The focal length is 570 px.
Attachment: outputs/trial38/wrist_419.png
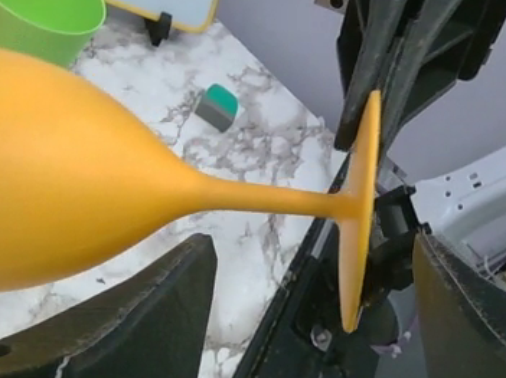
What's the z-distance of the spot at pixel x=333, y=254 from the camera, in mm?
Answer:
About 657 mm.
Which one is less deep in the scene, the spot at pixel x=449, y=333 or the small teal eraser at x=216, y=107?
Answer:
The spot at pixel x=449, y=333.
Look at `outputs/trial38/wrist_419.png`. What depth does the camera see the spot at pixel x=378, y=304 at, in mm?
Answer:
About 688 mm.
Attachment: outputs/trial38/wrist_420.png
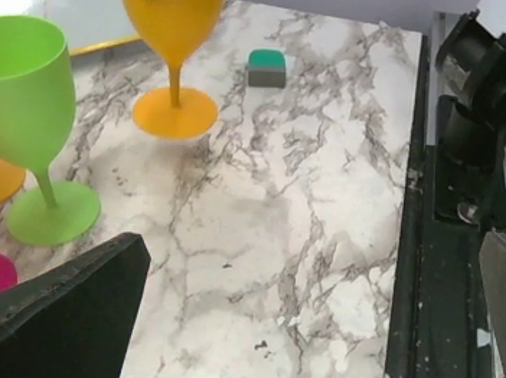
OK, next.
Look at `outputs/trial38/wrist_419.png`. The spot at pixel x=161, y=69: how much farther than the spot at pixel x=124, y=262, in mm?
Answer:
About 176 mm.
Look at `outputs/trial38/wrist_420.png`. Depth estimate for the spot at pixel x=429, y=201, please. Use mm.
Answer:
About 531 mm.
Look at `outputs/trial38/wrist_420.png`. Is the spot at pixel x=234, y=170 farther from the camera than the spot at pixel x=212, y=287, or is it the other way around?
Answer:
The spot at pixel x=234, y=170.
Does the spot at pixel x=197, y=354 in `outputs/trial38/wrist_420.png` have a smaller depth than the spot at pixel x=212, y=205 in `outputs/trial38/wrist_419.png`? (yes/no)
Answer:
No.
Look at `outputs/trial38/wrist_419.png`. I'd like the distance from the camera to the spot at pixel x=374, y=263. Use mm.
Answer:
About 569 mm.
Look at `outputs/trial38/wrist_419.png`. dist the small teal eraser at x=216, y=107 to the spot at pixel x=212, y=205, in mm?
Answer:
About 503 mm.
